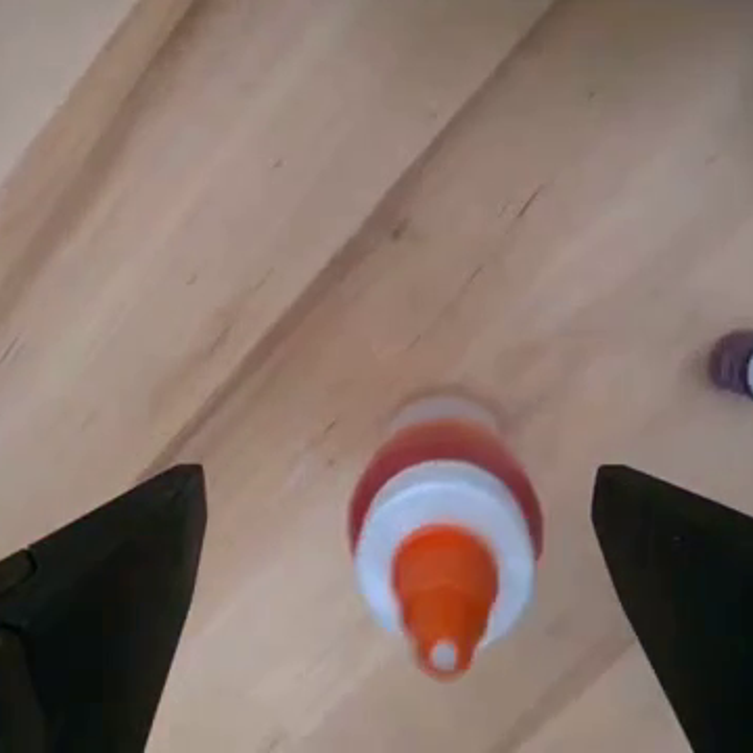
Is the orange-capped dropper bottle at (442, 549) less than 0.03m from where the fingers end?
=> yes
